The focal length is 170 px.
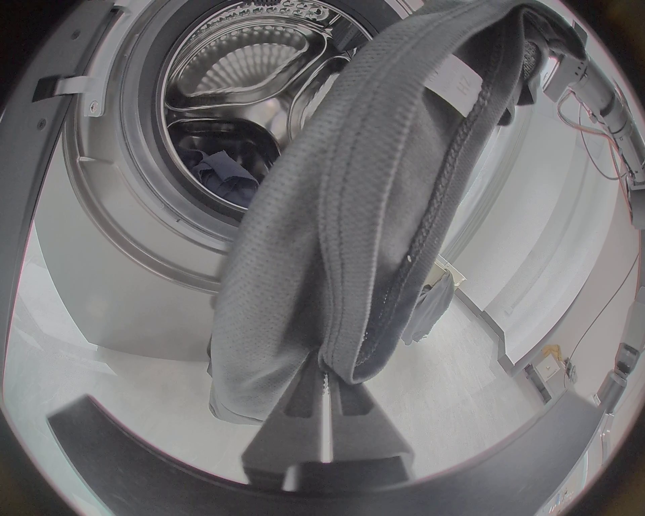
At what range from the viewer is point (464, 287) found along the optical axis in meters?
1.876

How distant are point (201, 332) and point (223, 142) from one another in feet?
1.321

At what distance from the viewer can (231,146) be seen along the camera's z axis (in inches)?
13.64

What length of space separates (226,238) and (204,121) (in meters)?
0.331

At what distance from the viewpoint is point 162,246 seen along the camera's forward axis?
148 mm

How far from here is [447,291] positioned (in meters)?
0.482

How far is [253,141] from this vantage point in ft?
1.149

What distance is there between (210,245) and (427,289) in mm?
563

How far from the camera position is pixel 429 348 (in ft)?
2.376

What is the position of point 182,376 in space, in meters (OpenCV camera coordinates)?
(-0.263, 0.224, 0.236)

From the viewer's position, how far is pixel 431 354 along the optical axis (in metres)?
0.688

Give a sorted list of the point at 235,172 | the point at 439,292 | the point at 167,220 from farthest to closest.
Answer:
the point at 439,292, the point at 235,172, the point at 167,220

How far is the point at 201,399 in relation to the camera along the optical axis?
22.2 cm

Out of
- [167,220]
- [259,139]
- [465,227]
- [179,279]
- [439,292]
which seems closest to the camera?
[167,220]

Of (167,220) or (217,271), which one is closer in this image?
(167,220)

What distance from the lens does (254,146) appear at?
363 millimetres

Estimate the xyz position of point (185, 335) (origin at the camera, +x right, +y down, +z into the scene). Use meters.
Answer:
(-0.224, 0.129, 0.229)

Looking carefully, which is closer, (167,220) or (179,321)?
(167,220)

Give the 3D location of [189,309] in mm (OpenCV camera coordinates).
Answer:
(-182, 71, 200)

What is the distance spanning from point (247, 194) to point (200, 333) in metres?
0.237

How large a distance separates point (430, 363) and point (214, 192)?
3.071 ft

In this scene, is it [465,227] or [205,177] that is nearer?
[205,177]

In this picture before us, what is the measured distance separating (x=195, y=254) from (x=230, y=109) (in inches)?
12.90
